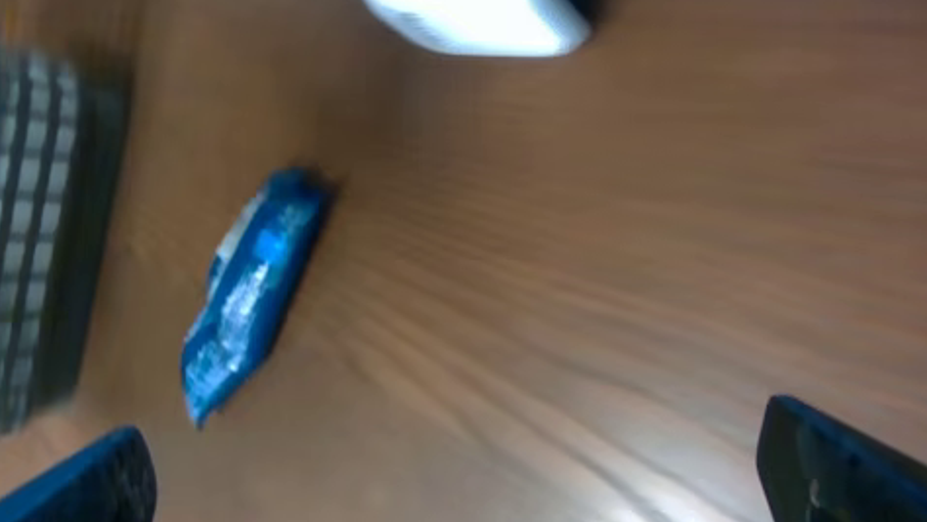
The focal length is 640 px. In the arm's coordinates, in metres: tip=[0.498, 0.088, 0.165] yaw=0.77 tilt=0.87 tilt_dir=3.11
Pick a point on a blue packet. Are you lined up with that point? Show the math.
Blue packet: at (268, 245)
Going straight down, the gripper lands at: (746, 391)
Gap right in the picture ≈ -0.245 m
Gap up in the picture ≈ 0.068 m
Picture right, in the arm's axes = (cos(yaw), sin(yaw)) = (cos(0.77), sin(0.77)) = (0.718, 0.696)
Picture up, in the arm's axes = (-sin(yaw), cos(yaw)) = (-0.696, 0.718)
Move = gap right × picture right + gap up × picture up = -0.245 × (0.718, 0.696) + 0.068 × (-0.696, 0.718) = (-0.223, -0.122) m
New position = tip + move = (0.498, 0.088) + (-0.223, -0.122) = (0.275, -0.034) m
Distance to move = √((-0.223)² + (-0.122)²) = 0.254 m
Lined up (within 0.02 m)? 0.254 ≥ 0.02, so no
